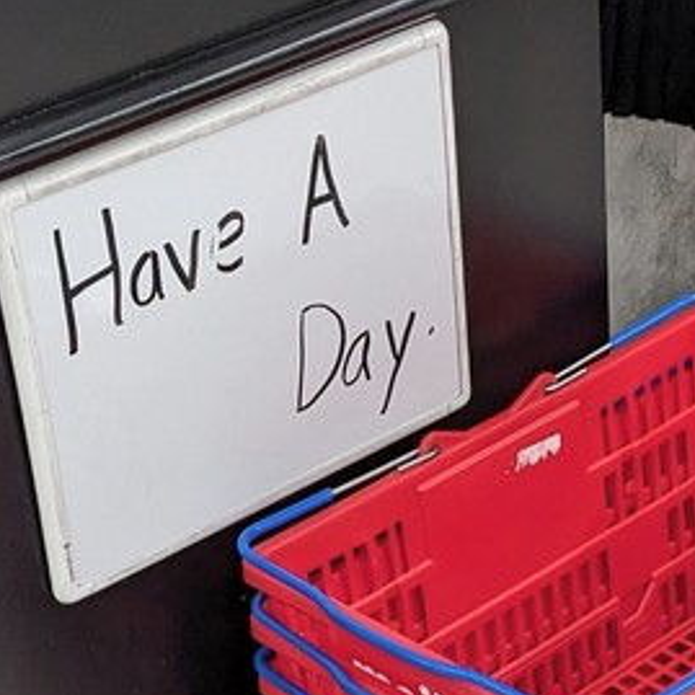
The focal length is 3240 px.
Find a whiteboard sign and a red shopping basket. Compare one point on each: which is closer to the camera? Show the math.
Whiteboard sign: at (231, 303), depth ≈ 200.1 cm
Red shopping basket: at (652, 538), depth ≈ 232.5 cm
Depths: 200.1 < 232.5
Closer: whiteboard sign
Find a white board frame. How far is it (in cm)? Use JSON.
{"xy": [143, 151], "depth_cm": 190.7}
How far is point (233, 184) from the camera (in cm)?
196.7
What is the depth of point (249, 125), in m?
1.959
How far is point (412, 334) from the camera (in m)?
2.144
